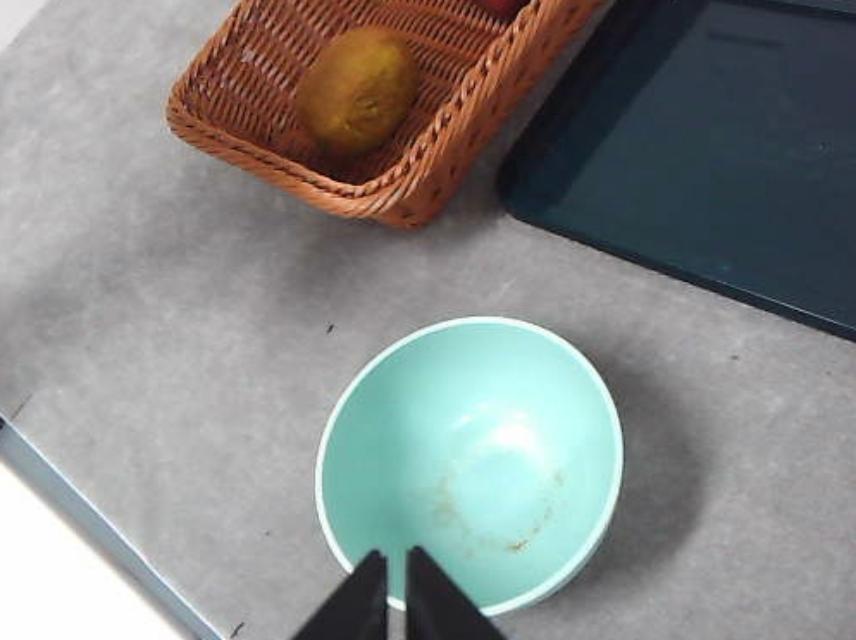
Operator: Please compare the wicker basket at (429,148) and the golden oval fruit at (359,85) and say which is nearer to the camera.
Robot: the wicker basket
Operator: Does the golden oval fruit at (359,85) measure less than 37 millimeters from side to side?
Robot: no
